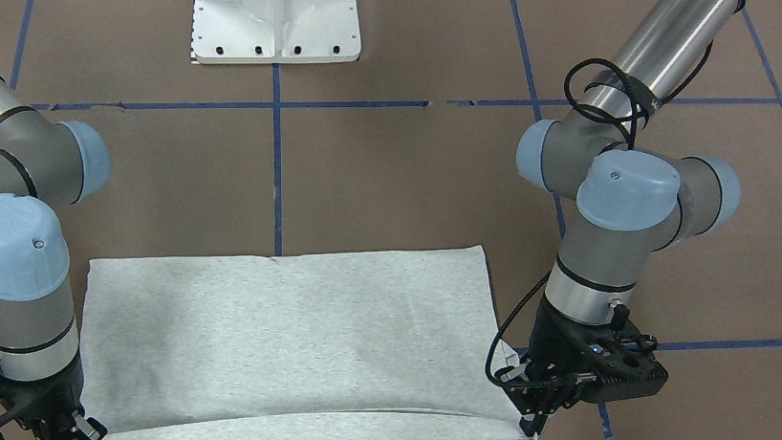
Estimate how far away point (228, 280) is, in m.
0.859
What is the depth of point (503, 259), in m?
0.910
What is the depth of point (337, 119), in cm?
99.6
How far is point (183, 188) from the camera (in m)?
0.931
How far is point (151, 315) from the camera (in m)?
0.838
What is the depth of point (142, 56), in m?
1.023
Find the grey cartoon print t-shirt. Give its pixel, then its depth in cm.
(231, 398), 80.4 cm
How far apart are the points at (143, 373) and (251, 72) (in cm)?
49.6
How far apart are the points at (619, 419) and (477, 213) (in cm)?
32.6
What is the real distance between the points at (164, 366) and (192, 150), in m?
0.330
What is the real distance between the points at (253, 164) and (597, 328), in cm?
53.7
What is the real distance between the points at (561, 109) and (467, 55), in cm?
17.3
